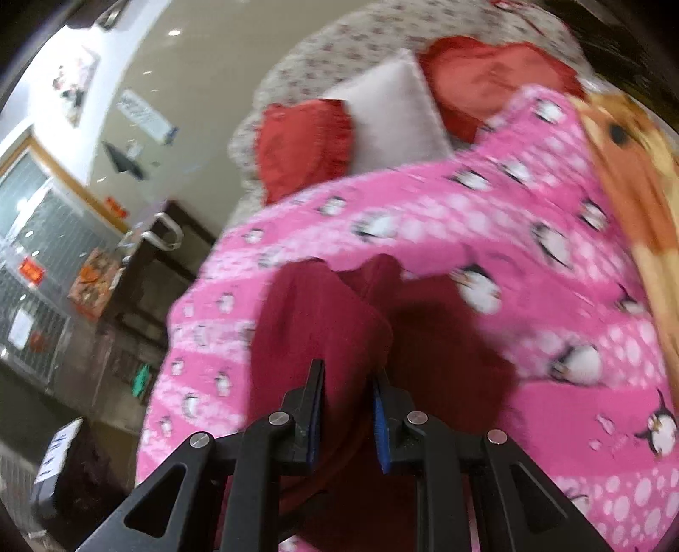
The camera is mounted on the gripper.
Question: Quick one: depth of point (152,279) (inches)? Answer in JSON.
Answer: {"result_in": 83.5}

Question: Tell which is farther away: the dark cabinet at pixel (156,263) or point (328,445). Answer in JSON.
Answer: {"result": "dark cabinet at pixel (156,263)"}

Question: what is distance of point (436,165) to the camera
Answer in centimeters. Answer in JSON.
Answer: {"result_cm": 27.1}

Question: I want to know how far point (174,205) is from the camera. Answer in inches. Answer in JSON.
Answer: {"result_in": 60.9}

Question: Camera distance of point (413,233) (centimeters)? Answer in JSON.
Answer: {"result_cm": 22.6}

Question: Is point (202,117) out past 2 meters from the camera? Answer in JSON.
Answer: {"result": false}

